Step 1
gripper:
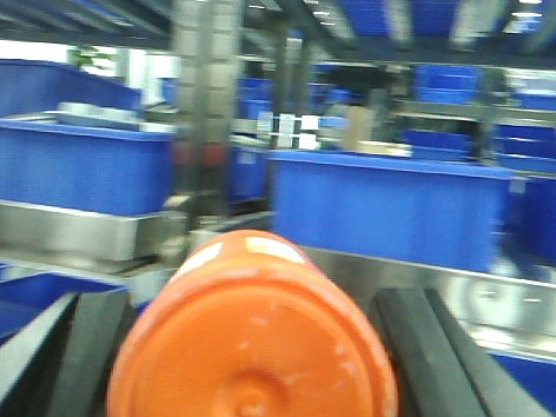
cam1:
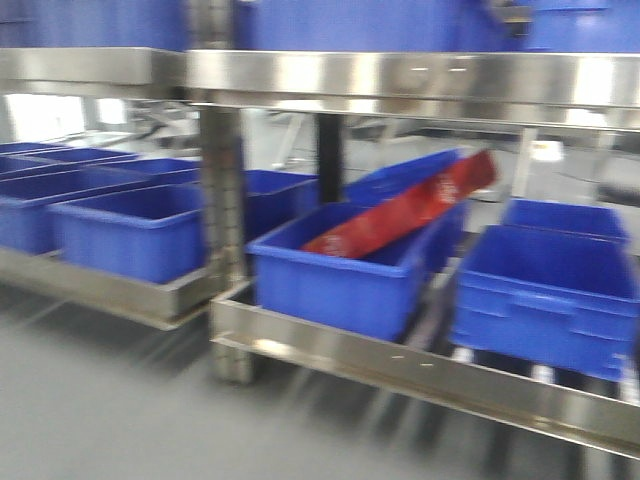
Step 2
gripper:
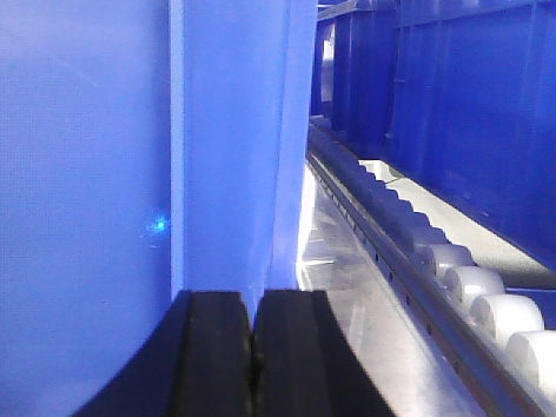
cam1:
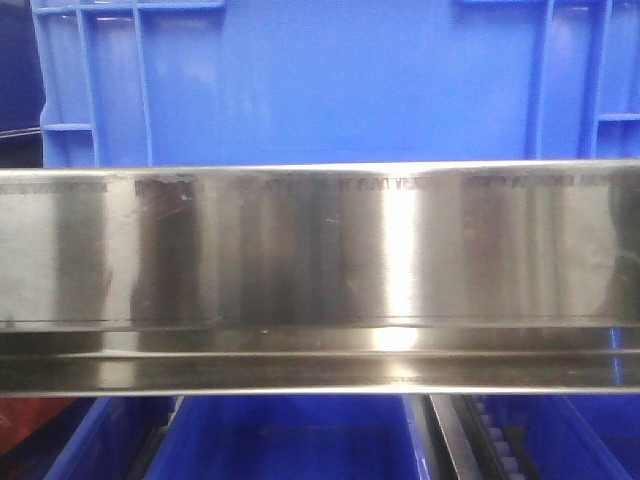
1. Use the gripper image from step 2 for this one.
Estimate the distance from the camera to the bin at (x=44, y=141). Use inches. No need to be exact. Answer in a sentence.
That's 7 inches.
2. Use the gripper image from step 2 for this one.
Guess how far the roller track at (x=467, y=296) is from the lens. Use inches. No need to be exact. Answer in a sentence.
It's roughly 13 inches from the lens.
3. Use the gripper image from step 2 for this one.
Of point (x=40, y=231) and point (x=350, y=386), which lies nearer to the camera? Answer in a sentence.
Pretty sure it's point (x=350, y=386).
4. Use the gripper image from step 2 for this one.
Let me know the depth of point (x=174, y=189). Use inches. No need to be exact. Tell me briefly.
7 inches.
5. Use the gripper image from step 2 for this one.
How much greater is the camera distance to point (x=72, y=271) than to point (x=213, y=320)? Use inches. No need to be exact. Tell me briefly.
About 4 inches further away.
